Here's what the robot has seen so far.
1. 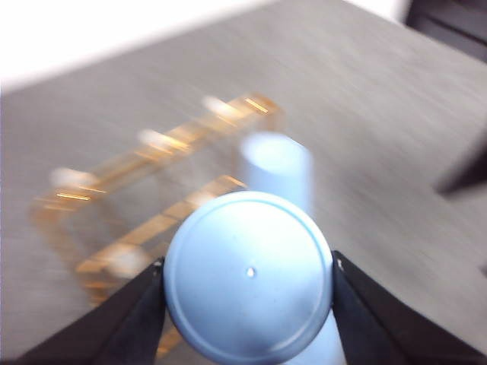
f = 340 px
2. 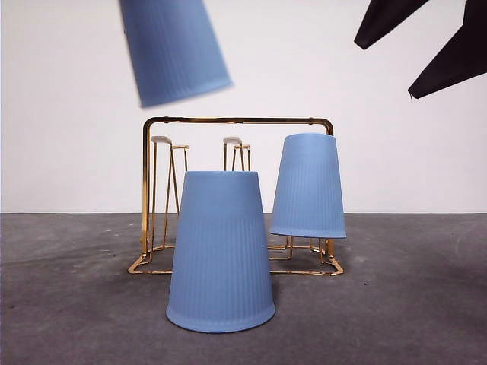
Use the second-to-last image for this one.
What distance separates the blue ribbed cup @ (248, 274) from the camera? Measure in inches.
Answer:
4.4 in
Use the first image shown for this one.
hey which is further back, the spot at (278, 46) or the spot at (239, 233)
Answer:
the spot at (278, 46)
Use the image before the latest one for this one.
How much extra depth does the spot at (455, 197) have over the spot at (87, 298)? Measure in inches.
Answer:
4.8 in
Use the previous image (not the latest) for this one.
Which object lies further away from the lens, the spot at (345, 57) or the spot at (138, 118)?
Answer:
the spot at (345, 57)
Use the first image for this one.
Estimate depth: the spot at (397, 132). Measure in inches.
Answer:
23.0 in
